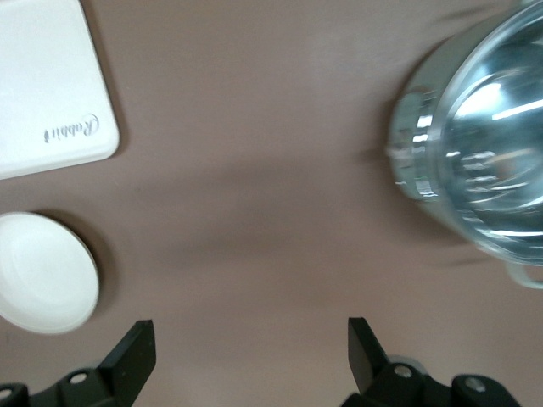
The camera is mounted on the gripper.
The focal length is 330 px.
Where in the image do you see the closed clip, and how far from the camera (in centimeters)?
closed clip not visible

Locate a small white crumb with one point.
not in the image

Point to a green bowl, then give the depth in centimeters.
no green bowl visible

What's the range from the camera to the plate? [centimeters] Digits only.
51.9

